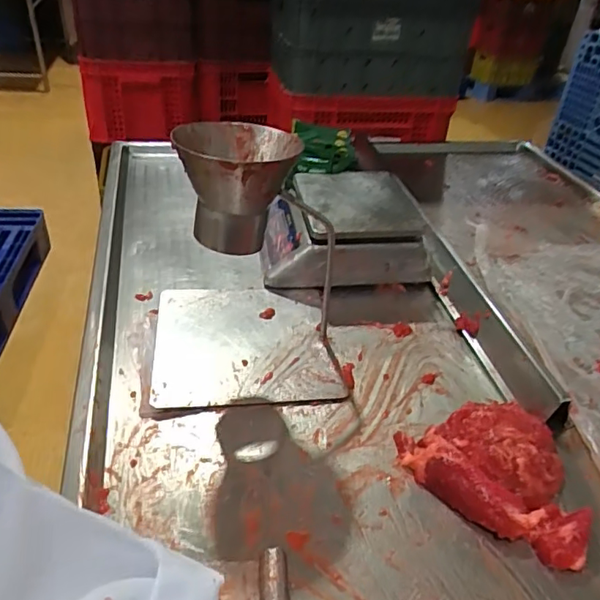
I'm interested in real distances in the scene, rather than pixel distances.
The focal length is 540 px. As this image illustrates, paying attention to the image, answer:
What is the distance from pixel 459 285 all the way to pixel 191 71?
1255 mm

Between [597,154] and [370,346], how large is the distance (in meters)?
2.289

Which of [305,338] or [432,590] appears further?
[305,338]

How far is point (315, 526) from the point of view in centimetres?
54.1

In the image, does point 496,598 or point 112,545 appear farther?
point 496,598

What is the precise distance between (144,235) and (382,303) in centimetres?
44.8

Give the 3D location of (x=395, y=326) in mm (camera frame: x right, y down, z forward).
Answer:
(146, 41, 820)

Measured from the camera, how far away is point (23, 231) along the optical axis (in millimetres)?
2244

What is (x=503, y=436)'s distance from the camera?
0.609 m

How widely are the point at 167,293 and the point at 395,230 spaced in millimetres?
373

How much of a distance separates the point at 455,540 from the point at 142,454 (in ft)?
1.140

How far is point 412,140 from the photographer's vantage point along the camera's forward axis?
62.17 inches

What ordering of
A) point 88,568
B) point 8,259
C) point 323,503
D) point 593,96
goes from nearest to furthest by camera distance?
point 88,568 < point 323,503 < point 8,259 < point 593,96

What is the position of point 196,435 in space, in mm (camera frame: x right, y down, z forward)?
(-121, 159, 629)

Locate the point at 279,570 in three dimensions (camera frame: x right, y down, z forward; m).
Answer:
(-0.018, 0.244, 0.485)

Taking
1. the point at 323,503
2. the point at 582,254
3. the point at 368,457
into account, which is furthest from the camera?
the point at 582,254

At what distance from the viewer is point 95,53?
78.36 inches

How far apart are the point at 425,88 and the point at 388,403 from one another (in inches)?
42.53

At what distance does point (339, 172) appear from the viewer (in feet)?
3.320

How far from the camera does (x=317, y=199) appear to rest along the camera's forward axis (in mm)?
897

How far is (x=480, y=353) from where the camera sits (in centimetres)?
81.1

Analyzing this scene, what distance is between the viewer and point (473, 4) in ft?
4.342

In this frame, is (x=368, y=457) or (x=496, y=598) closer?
(x=496, y=598)
